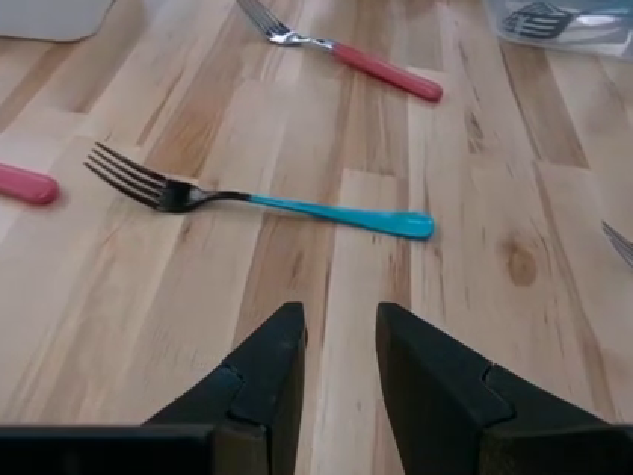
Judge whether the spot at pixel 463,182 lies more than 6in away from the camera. yes
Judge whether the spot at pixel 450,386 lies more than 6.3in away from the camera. no
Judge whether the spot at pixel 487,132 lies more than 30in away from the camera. no
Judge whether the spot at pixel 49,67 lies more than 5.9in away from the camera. yes
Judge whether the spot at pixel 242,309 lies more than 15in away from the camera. no
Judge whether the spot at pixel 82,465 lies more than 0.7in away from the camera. yes
